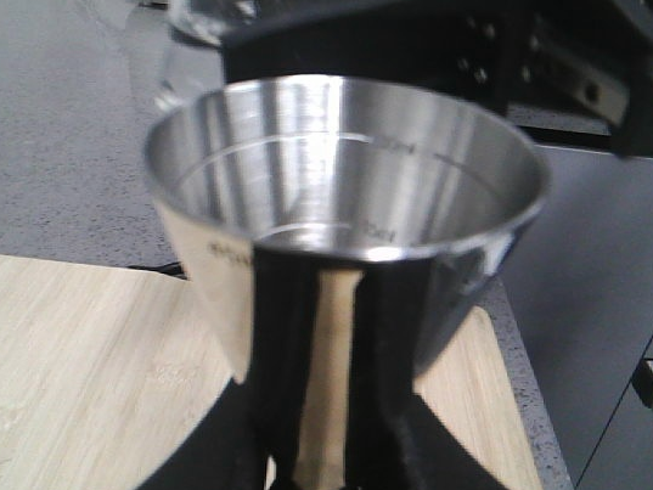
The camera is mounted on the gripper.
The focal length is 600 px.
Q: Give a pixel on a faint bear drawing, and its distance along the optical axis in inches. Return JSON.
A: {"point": null, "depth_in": null}
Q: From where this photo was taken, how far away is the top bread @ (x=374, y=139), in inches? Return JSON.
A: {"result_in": null}
